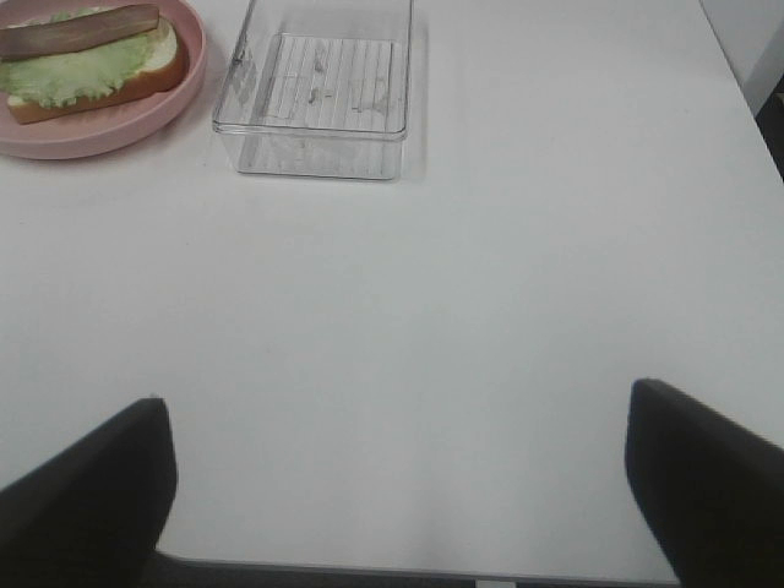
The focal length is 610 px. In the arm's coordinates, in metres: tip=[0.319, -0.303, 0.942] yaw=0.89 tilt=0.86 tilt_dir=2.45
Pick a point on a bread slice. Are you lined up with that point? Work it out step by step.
Bread slice: at (162, 72)
Where the gripper would land, going straight down: (373, 539)
Error right in the picture ~ -0.169 m
Error up in the picture ~ 0.339 m
Picture right, in the arm's axes = (cos(yaw), sin(yaw)) = (cos(0.89), sin(0.89)) = (0.629, 0.777)
Picture up, in the arm's axes = (-sin(yaw), cos(yaw)) = (-0.777, 0.629)
Move = error right * picture right + error up * picture up = -0.169 * (0.629, 0.777) + 0.339 * (-0.777, 0.629) = (-0.370, 0.082) m
New position = tip + move = (0.319, -0.303) + (-0.370, 0.082) = (-0.051, -0.221) m
Length of the move = sqrt((-0.370)**2 + 0.082**2) = 0.379 m
Lined up (within 0.02 m)? 0.379 >= 0.02, so no
